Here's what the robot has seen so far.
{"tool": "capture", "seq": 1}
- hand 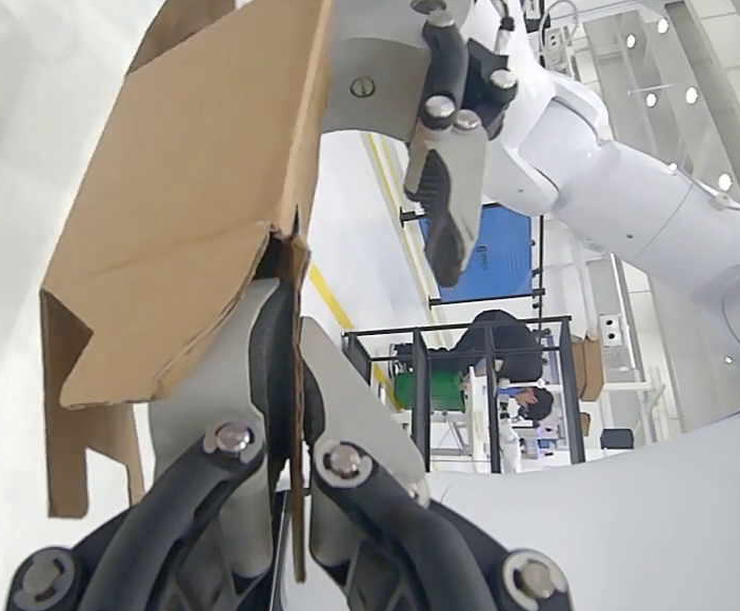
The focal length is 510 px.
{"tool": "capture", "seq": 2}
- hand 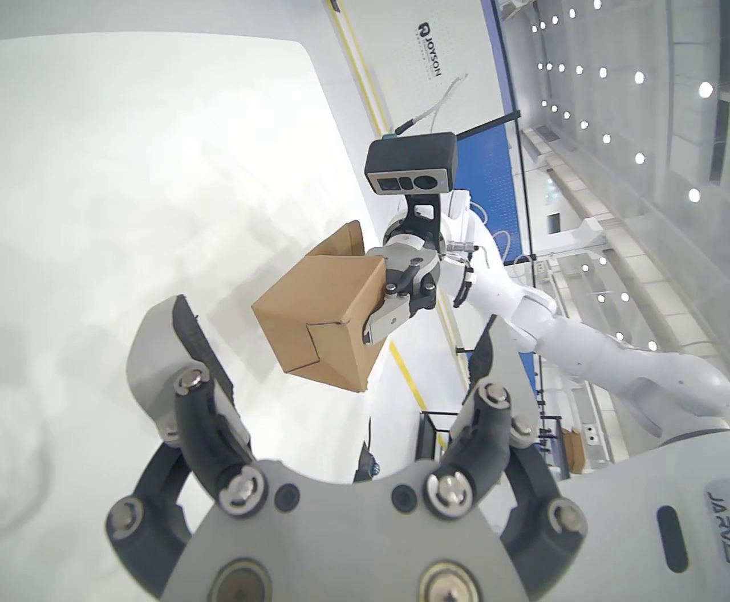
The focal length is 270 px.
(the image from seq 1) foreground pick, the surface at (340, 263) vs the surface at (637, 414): The surface at (340, 263)
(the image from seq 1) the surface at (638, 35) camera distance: 5.48m
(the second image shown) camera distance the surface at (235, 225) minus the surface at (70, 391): 0.13m
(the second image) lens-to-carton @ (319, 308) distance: 0.19m
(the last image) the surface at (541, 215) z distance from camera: 5.24m
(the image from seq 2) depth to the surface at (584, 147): 4.64m
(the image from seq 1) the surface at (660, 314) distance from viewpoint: 4.99m
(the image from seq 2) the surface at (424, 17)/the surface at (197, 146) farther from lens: The surface at (424, 17)
